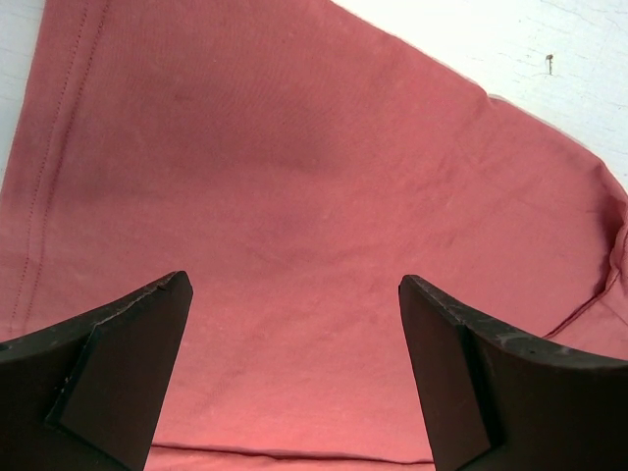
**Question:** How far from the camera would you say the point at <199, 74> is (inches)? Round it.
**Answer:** Estimated at 7 in.

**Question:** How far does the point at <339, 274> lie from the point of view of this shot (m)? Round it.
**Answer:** 0.23 m, roughly.

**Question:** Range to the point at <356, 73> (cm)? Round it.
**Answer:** Its depth is about 18 cm.

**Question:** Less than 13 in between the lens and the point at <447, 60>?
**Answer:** Yes

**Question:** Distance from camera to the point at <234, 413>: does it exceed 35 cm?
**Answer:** No

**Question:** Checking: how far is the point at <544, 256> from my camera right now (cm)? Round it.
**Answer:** 25 cm, roughly.

